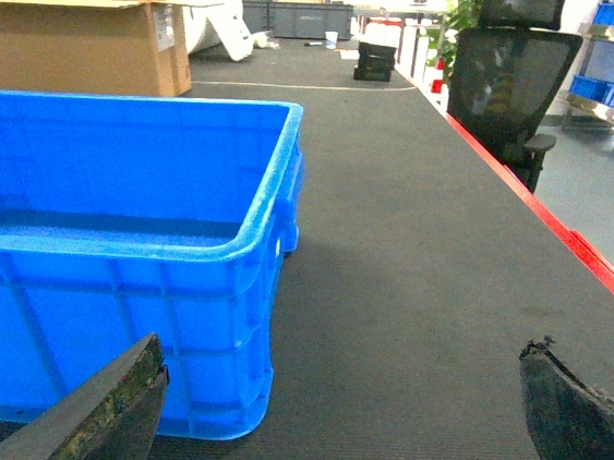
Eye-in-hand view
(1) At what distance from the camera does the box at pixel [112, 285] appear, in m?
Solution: 0.242 meters.
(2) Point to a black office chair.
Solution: [509, 70]
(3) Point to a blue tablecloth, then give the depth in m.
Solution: No blue tablecloth in view.
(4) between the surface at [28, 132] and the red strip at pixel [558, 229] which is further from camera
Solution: The red strip at pixel [558, 229].
